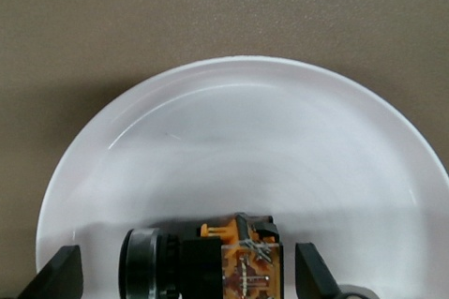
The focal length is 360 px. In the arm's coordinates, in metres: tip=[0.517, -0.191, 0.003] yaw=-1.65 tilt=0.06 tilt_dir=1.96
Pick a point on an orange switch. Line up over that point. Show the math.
Orange switch: pixel (202, 275)
Going straight down, the gripper lands at: (188, 250)
Error right in the picture ≈ 0.008 m
Error up in the picture ≈ -0.002 m
Picture right, in the arm's axes = (cos(yaw), sin(yaw)) = (cos(-1.65), sin(-1.65)) = (-0.079, -0.997)
Picture up, in the arm's axes = (-sin(yaw), cos(yaw)) = (0.997, -0.079)
Move = error right × picture right + error up × picture up = 0.008 × (-0.079, -0.997) + (-0.002) × (0.997, -0.079) = (-0.003, -0.008) m
New position = tip + move = (0.517, -0.191) + (-0.003, -0.008) = (0.514, -0.199) m
Length of the move = √((-0.003)² + (-0.008)²) = 0.009 m
Lined up before moving (within 0.02 m)? 0.009 < 0.02, so yes
